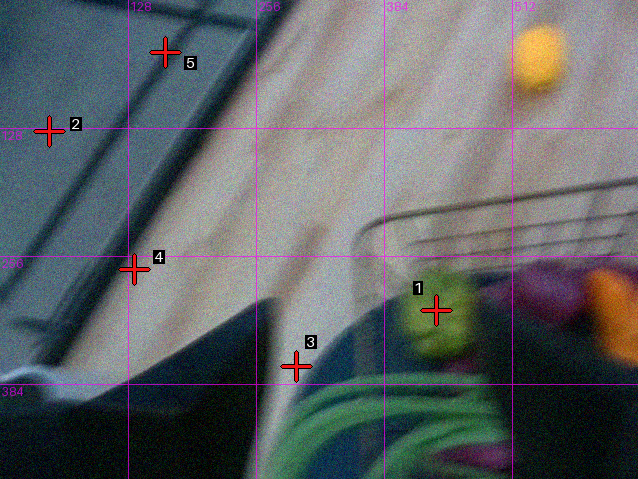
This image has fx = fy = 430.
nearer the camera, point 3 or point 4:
Point 3.
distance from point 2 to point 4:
209.4 centimeters.
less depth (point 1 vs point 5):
Point 1.
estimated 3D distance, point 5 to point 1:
224.3 centimeters.
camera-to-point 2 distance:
219.2 centimeters.
